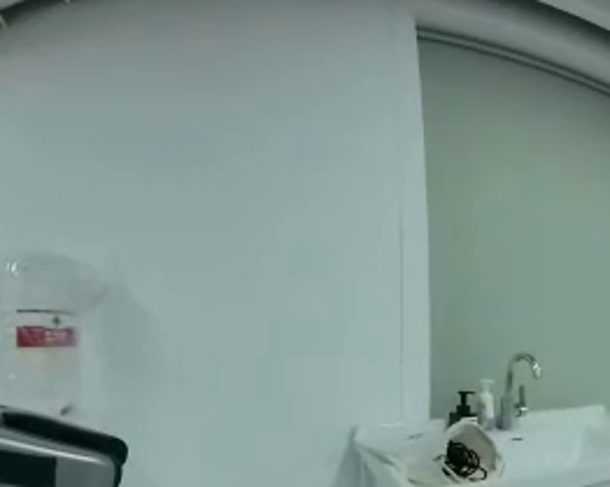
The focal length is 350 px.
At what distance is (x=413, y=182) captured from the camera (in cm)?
124.2

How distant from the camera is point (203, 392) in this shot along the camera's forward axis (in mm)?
1031

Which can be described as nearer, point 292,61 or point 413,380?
point 413,380

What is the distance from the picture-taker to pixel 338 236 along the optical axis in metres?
1.180

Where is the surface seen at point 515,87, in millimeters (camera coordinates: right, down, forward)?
(1017, -863, 1638)

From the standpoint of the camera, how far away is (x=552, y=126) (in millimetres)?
1576

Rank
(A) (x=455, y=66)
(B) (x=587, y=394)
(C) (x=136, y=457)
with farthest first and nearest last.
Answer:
(A) (x=455, y=66)
(B) (x=587, y=394)
(C) (x=136, y=457)

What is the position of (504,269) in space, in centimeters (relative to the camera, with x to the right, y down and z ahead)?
(81.0, 6.9, 131.5)

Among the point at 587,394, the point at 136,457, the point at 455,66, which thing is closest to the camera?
the point at 136,457

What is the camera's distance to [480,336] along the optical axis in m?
1.221

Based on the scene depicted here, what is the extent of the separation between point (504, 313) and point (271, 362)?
93.7 cm

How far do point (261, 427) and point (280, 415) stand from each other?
0.230 ft

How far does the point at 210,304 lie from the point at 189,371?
223 mm

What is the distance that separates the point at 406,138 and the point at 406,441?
41.40 inches

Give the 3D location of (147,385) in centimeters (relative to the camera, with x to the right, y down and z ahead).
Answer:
(-51.8, 42.1, 104.2)

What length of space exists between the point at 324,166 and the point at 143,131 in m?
0.678

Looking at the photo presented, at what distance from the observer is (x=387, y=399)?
39.71 inches

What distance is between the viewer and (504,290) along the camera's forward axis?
1285 mm

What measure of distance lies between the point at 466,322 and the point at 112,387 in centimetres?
128.7

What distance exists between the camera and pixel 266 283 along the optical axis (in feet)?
3.722

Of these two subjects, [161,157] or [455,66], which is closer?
[161,157]

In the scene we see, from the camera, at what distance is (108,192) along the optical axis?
1.251 meters

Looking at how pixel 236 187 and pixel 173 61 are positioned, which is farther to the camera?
pixel 173 61
